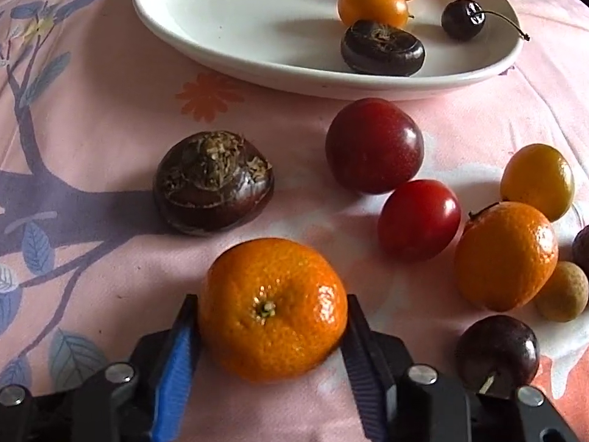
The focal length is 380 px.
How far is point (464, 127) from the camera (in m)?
0.17
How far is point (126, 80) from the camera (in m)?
0.19
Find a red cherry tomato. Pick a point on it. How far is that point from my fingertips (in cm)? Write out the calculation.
Where the fingertips would meet: pixel (268, 305), depth ≈ 13.1 cm
Red cherry tomato: pixel (419, 218), depth ≈ 12.1 cm
Ahead = object depth - fingertip depth = 12.1 - 13.1 = -1.0 cm
Right of the fingertips ≈ 5.2 cm
Down from the fingertips ≈ -3.1 cm
Straight-line distance = √(ahead² + right² + down²) = √((-1.0)² + 5.2² + (-3.1)²) = 6.1 cm
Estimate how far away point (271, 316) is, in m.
0.10
